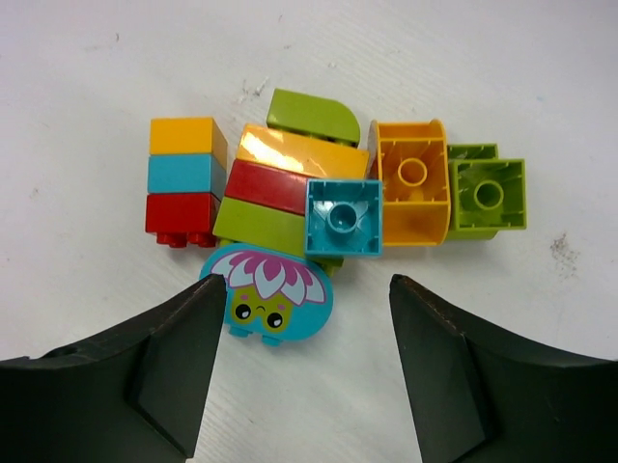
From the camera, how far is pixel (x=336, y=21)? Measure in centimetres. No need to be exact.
About 23 centimetres
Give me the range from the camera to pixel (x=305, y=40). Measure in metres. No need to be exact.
About 0.23 metres
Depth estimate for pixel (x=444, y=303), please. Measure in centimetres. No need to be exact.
About 11 centimetres
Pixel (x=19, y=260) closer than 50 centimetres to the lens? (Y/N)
Y
